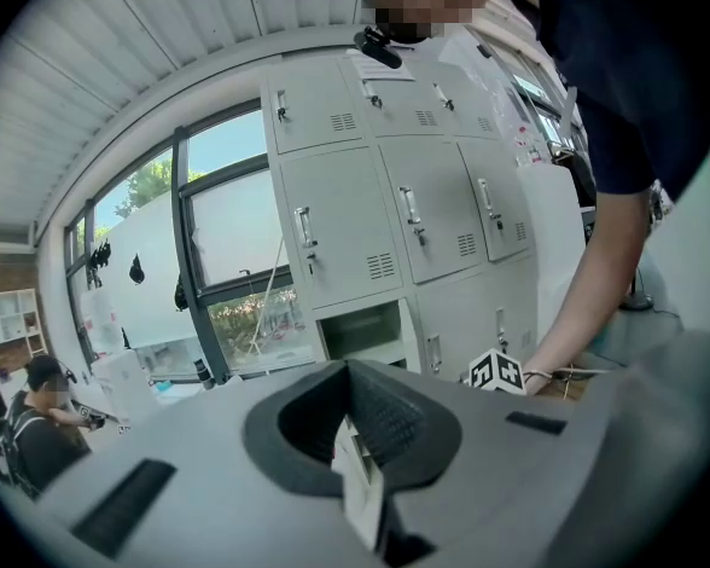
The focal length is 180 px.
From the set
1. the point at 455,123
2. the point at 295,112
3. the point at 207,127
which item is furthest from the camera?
the point at 207,127

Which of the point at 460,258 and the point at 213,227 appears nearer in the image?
the point at 460,258

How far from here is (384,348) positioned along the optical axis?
65.3cm

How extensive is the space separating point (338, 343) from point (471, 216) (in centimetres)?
70.0

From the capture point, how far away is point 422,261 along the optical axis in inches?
19.44

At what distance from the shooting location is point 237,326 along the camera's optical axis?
1.166 metres

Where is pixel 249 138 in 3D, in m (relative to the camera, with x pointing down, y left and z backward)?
(-1.111, 0.799, -1.013)

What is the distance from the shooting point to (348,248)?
18.33 inches

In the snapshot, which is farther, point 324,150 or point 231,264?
point 231,264

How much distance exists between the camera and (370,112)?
0.426 meters

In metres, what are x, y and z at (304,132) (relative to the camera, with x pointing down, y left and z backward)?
(-0.436, 0.140, -0.412)

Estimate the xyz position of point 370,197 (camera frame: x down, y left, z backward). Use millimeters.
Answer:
(-232, -42, -457)

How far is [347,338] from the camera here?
80.8cm

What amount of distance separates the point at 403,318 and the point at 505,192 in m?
0.593

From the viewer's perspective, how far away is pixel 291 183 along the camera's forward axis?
0.427m

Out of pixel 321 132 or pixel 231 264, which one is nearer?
pixel 321 132

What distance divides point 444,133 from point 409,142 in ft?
0.499

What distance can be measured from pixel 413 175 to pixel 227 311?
138.5cm

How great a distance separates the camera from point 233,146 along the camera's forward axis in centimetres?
100.7

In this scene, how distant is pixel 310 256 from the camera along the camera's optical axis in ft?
1.434

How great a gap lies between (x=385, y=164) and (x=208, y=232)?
128.9 centimetres

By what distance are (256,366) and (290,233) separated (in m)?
1.224

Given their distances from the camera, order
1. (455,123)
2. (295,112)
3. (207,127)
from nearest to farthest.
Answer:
(295,112) < (455,123) < (207,127)
